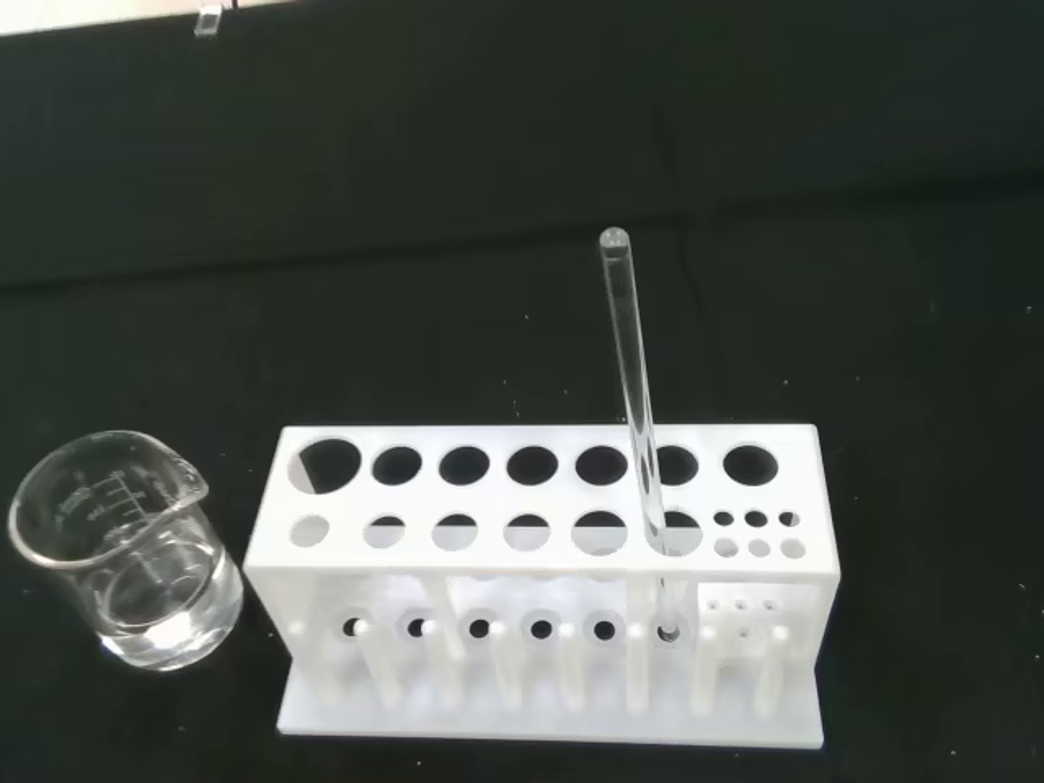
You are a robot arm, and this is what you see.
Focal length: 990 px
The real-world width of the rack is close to 131 millimetres.
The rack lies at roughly 377 millimetres from the camera.
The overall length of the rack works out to 225 millimetres.
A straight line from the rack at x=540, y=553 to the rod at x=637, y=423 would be 87 millimetres long.
